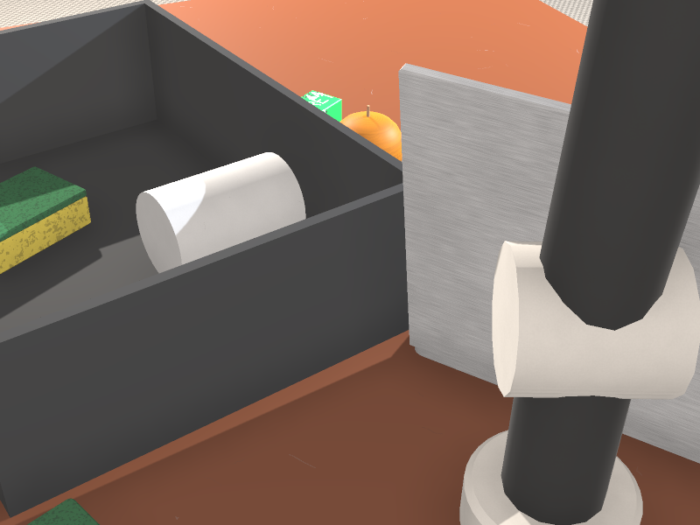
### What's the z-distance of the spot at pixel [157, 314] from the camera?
528 millimeters

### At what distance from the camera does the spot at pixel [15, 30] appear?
807 millimeters

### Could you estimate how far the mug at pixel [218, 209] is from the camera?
666 millimeters

